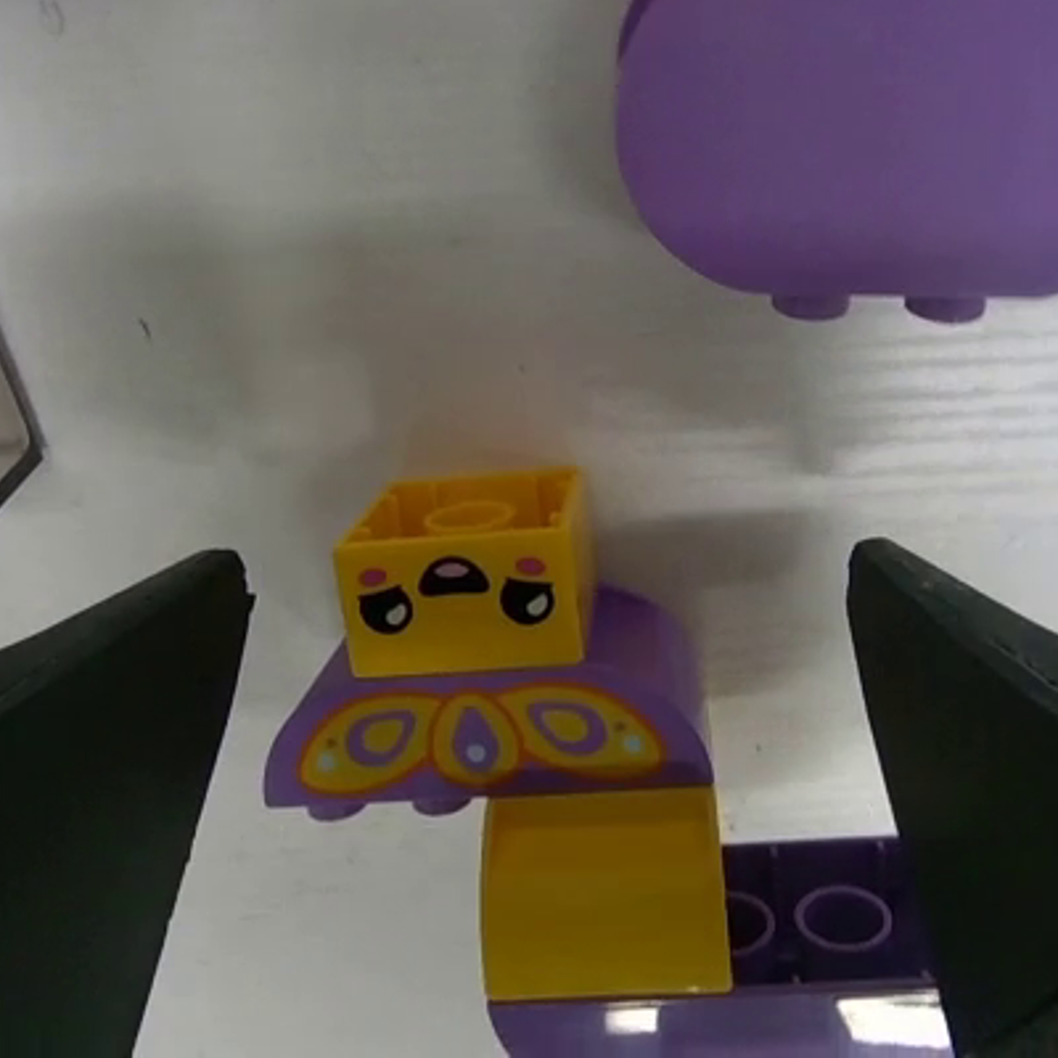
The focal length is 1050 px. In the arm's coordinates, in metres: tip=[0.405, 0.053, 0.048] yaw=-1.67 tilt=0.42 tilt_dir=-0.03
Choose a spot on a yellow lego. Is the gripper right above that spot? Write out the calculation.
Yellow lego: at (466, 569)
Going straight down, the gripper lands at: (545, 566)
Offset right in the picture ≈ -0.010 m
Offset up in the picture ≈ 0.006 m
Picture right, in the arm's axes = (cos(yaw), sin(yaw)) = (cos(-1.67), sin(-1.67)) = (-0.099, -0.995)
Picture up, in the arm's axes = (-sin(yaw), cos(yaw)) = (0.995, -0.099)
Move = offset right · picture right + offset up · picture up = -0.010 · (-0.099, -0.995) + 0.006 · (0.995, -0.099) = (0.007, 0.009) m
New position = tip + move = (0.405, 0.053) + (0.007, 0.009) = (0.412, 0.062) m
Length of the move = √(0.007² + 0.009²) = 0.011 m
Lined up (within 0.02 m)? 0.011 < 0.02, so yes
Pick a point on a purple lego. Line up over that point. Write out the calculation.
Purple lego: at (942, 107)
Going straight down, the gripper lands at: (545, 566)
Offset right in the picture ≈ 0.043 m
Offset up in the picture ≈ 0.066 m
Picture right, in the arm's axes = (cos(yaw), sin(yaw)) = (cos(-1.67), sin(-1.67)) = (-0.099, -0.995)
Picture up, in the arm's axes = (-sin(yaw), cos(yaw)) = (0.995, -0.099)
Move = offset right · picture right + offset up · picture up = 0.043 · (-0.099, -0.995) + 0.066 · (0.995, -0.099) = (0.061, -0.049) m
New position = tip + move = (0.405, 0.053) + (0.061, -0.049) = (0.466, 0.004) m
Length of the move = √(0.061² + (-0.049)²) = 0.078 m
Already lined up (within 0.02 m)? 0.078 ≥ 0.02, so no
